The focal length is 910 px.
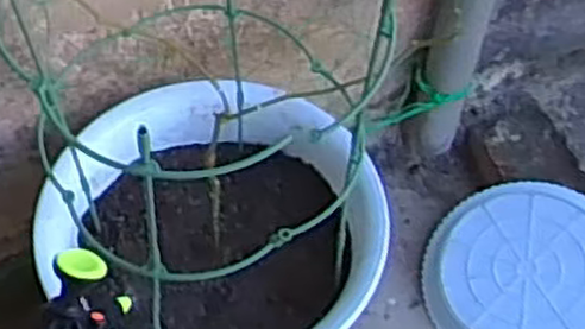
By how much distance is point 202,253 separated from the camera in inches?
36.48

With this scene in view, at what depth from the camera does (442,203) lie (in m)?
1.203

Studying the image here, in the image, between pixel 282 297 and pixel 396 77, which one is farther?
pixel 396 77

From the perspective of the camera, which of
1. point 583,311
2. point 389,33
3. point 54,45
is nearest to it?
point 389,33

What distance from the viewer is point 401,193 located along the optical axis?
1.223 metres

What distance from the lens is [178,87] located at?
0.952m

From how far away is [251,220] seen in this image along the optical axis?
949 millimetres

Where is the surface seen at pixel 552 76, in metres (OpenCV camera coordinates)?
(0.358, -0.122, 1.277)

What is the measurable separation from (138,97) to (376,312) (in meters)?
0.391

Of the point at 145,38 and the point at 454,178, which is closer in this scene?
the point at 145,38

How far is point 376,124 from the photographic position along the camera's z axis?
47.48 inches

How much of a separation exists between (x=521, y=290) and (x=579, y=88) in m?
0.386

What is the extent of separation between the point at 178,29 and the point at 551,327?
1.749 feet

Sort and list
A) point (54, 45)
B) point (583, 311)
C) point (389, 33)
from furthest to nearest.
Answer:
point (583, 311) > point (54, 45) > point (389, 33)

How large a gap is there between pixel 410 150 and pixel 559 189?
0.201 m

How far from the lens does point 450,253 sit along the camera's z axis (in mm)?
1126

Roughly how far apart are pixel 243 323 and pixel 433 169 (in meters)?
0.448

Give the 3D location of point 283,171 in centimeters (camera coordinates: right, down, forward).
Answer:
(-1.0, 0.8, 96.8)

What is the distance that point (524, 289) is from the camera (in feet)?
3.516

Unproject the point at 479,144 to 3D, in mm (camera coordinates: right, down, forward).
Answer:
(247, -27, 1218)

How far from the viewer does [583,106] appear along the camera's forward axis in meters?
1.325

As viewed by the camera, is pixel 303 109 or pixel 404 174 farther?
pixel 404 174

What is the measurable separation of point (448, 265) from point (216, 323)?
0.357 m
